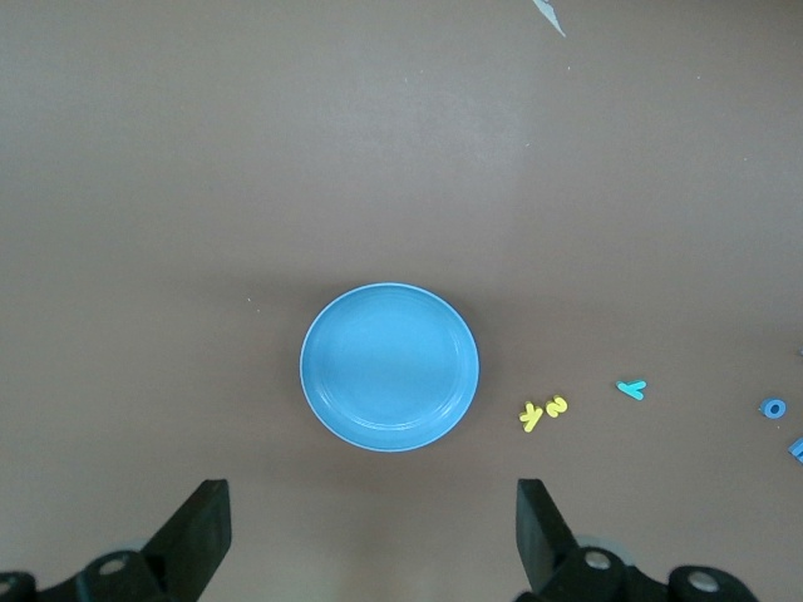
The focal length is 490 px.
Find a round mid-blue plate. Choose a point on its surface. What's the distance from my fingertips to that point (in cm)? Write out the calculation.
Where the fingertips would meet: at (374, 490), depth ≈ 16.4 cm
Round mid-blue plate: at (389, 351), depth ≈ 55.3 cm
Ahead = object depth − fingertip depth = 55.3 − 16.4 = 38.9 cm
Right of the fingertips ≈ -0.8 cm
Down from the fingertips ≈ -1.1 cm
Straight-line distance = √(ahead² + right² + down²) = √(38.9² + (-0.8)² + (-1.1)²) = 38.9 cm
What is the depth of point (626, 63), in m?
0.490
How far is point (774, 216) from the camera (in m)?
0.527
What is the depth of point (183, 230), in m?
0.525
